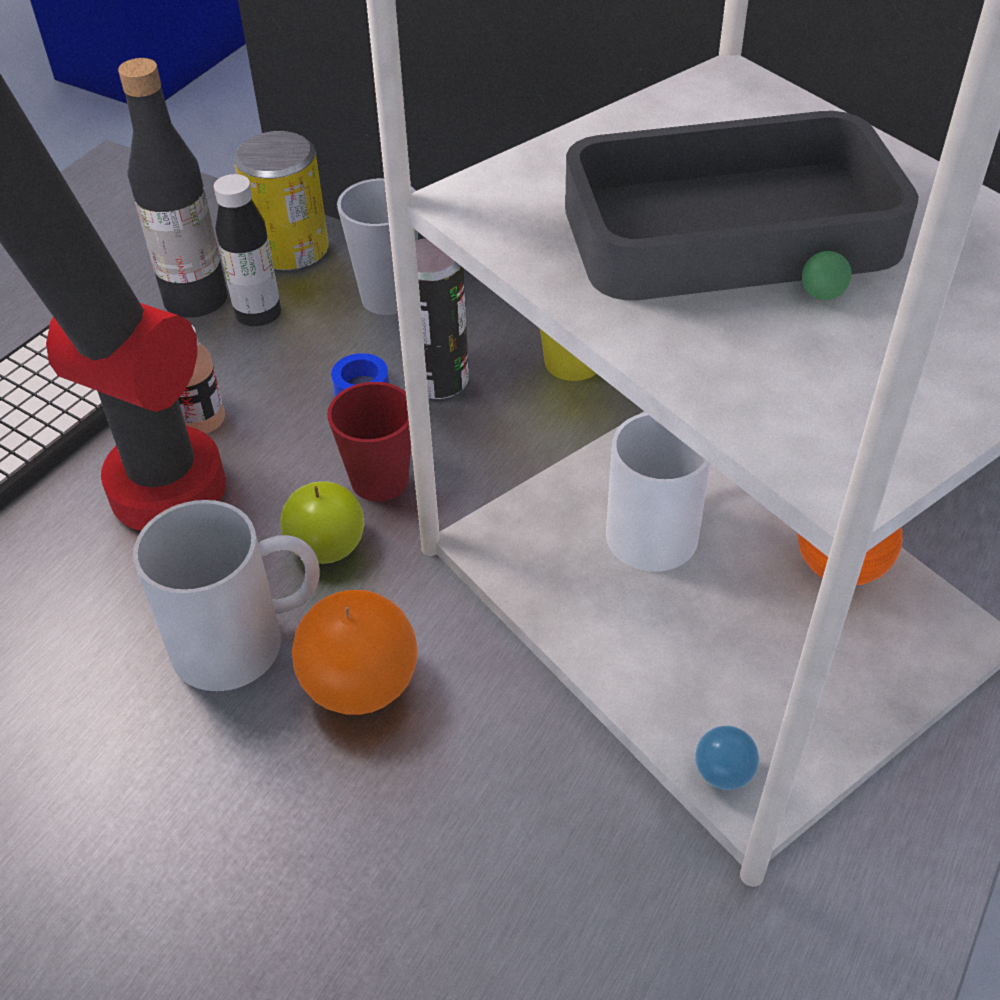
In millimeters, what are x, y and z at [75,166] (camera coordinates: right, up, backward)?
(-449, 353, -1311)

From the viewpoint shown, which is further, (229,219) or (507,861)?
(229,219)

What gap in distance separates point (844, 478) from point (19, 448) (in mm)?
704

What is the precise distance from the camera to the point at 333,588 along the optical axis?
36.37 inches

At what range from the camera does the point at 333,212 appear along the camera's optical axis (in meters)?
1.627

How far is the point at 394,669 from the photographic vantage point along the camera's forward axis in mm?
808

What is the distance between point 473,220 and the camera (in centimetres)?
70.0

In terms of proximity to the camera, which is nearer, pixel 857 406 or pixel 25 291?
pixel 857 406

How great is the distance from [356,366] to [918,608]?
50.1cm

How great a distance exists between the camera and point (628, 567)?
0.915 metres

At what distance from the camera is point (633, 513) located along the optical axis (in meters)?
0.873

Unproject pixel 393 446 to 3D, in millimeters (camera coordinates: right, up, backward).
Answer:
(-80, 40, -932)

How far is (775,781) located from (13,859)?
476 mm

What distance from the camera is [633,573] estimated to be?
91.1cm

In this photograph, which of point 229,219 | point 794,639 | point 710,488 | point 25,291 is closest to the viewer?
point 794,639

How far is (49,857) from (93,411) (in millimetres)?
397

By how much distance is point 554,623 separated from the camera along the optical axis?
0.882 m

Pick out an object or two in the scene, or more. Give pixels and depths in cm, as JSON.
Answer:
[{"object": "ball", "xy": [727, 757], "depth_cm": 76.5}, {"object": "cup", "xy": [373, 419], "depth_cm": 98.2}]
